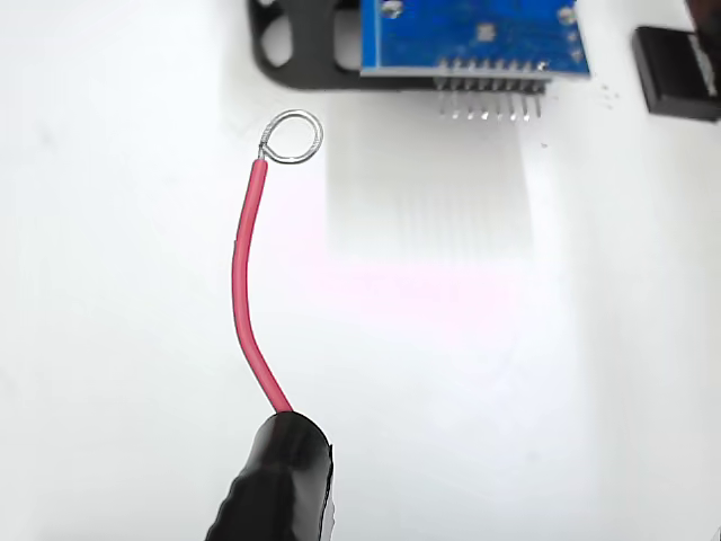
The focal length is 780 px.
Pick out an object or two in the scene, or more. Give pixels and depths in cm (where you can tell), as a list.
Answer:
- blue circuit board [473,35]: 28.1 cm
- black sleeve [276,479]
- ring terminal [295,136]
- red wire [240,289]

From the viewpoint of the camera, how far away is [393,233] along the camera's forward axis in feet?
1.099

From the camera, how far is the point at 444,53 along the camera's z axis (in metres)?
0.276

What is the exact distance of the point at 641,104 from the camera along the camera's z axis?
1.216ft

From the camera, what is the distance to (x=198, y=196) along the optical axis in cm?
34.2

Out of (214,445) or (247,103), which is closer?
(214,445)

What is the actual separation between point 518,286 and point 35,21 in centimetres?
31.3

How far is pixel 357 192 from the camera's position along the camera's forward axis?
1.126 ft

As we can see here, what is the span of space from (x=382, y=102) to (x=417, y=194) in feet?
0.177

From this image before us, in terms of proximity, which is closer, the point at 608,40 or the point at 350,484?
the point at 350,484

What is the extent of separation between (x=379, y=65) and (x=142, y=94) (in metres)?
0.155

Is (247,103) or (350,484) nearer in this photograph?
(350,484)

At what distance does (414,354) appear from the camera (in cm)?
31.3

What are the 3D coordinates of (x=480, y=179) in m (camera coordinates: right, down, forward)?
(0.045, -0.042, 0.347)

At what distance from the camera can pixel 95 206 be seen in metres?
0.340

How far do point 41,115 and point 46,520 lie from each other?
0.682 feet

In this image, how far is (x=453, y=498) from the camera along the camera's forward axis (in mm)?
288

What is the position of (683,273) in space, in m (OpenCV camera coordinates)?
(0.137, 0.000, 0.329)
